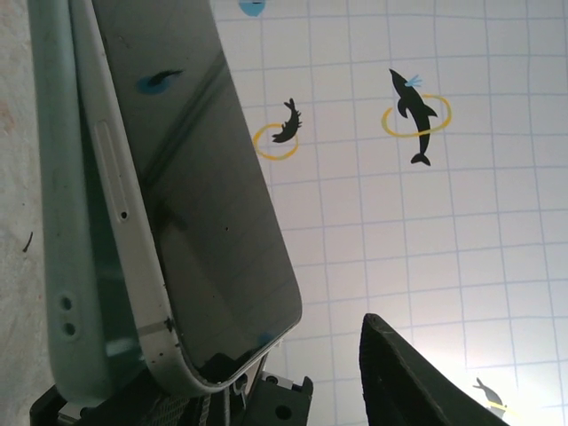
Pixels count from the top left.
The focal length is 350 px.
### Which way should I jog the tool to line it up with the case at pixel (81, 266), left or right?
Left.

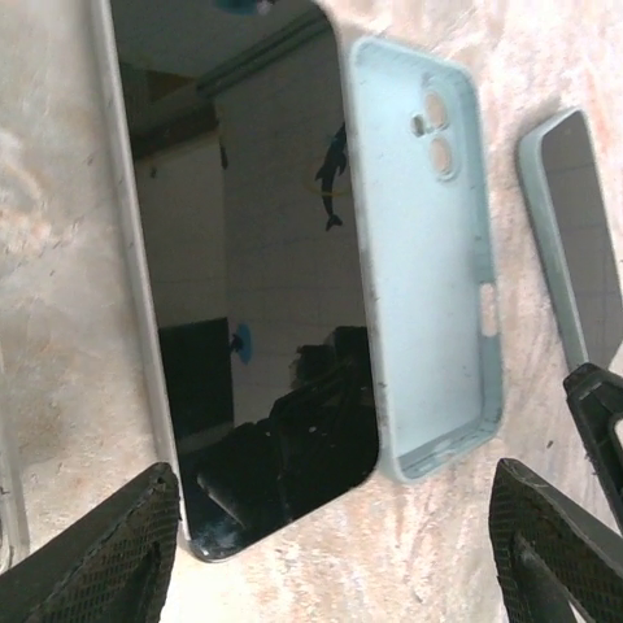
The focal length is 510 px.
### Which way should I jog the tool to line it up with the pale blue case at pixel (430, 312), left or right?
Right.

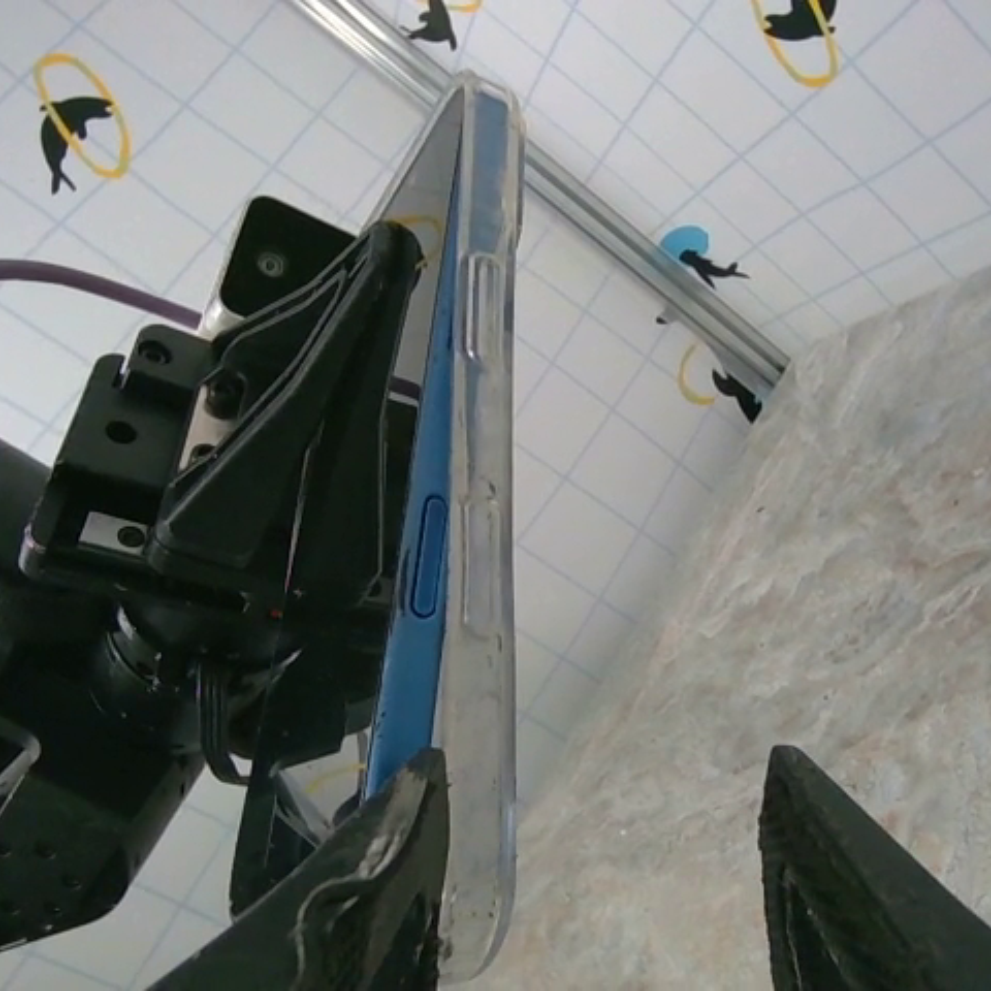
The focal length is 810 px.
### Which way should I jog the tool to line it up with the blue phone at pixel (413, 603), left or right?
Left.

